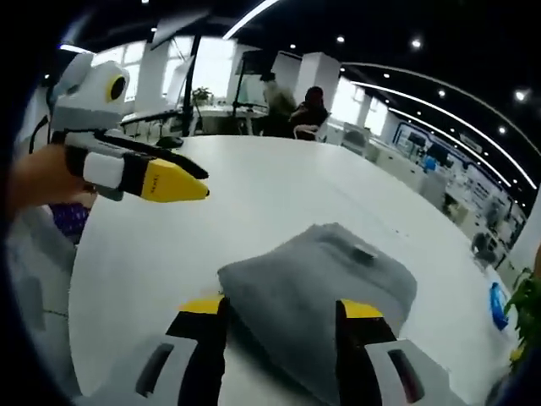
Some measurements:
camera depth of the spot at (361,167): 760 mm.
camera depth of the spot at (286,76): 3347 mm.
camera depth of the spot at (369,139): 2170 mm.
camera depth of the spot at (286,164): 517 mm.
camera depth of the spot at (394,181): 734 mm.
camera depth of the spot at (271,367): 109 mm.
